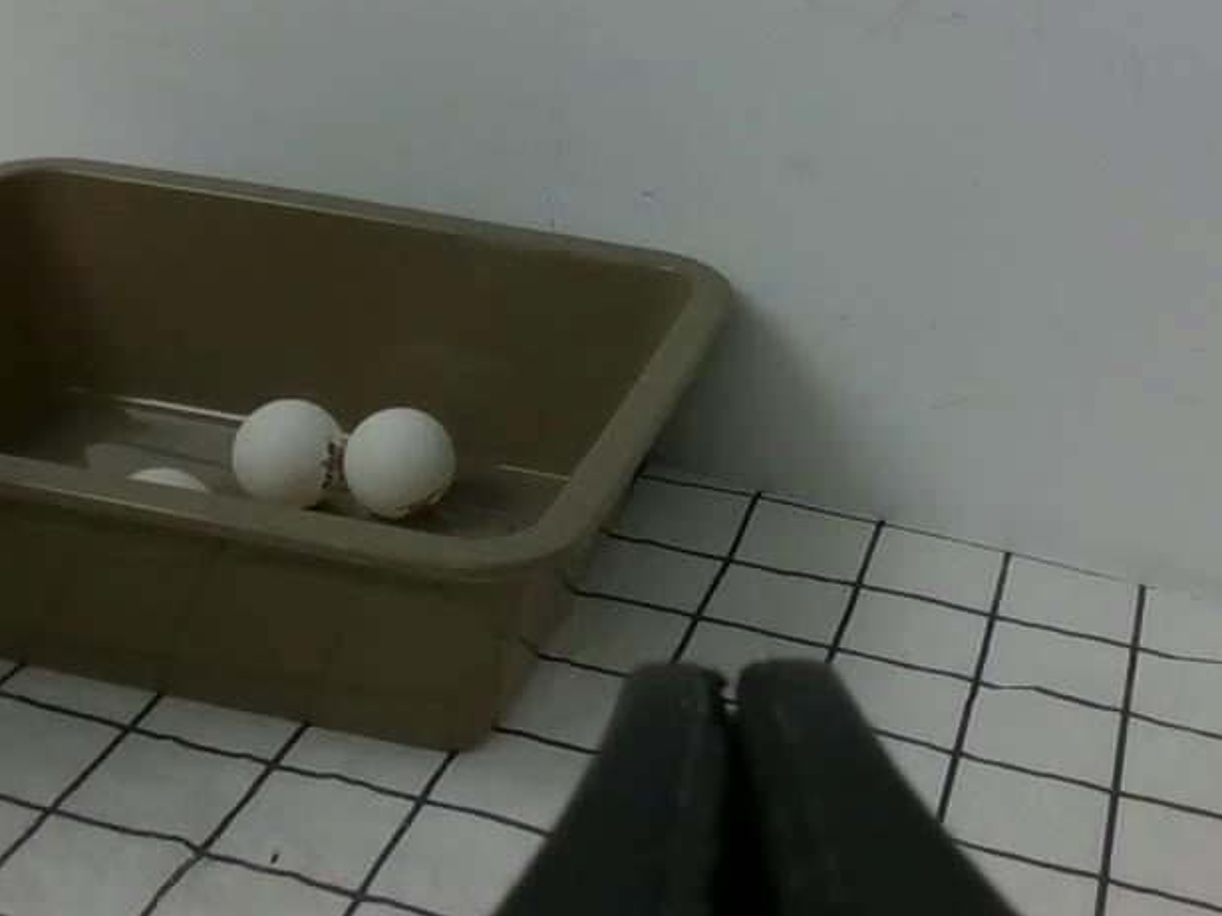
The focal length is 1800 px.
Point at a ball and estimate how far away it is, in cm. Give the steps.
Location: (400, 454)
Endpoints: (360, 424), (437, 501)
Size in the image = √((437 - 360)² + (501 - 424)²) = 109 px
True size ≈ 3.9 cm
Depth = focal length · true size / size in the image = 1800 · 3.9 / 109 = 64.4 cm
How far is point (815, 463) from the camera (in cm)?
68.7
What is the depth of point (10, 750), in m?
0.537
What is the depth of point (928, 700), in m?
0.583
